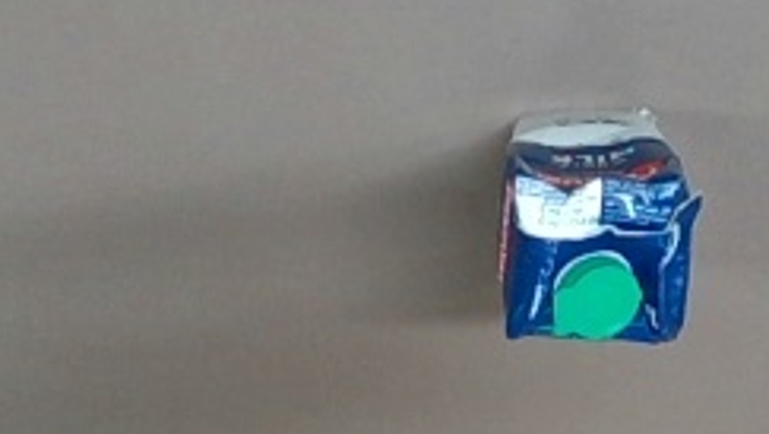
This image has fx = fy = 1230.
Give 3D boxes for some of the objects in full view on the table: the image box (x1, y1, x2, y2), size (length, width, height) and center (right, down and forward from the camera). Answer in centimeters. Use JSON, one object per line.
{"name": "small blue box", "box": [500, 111, 703, 342], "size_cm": [7.4, 7.1, 20.2], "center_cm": [8.8, -0.7, 55.4]}

